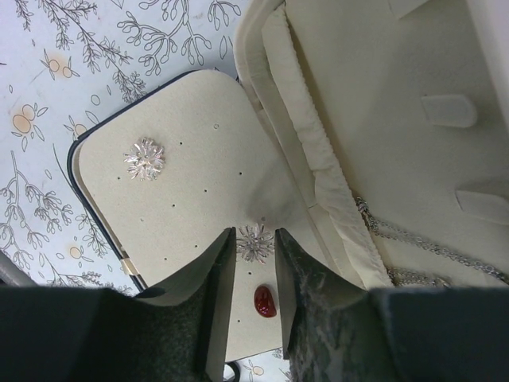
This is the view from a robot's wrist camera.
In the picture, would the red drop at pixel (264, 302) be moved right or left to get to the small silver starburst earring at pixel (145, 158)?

left

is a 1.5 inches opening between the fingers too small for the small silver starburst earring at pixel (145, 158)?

nope

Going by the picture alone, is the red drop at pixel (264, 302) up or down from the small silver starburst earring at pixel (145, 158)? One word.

down

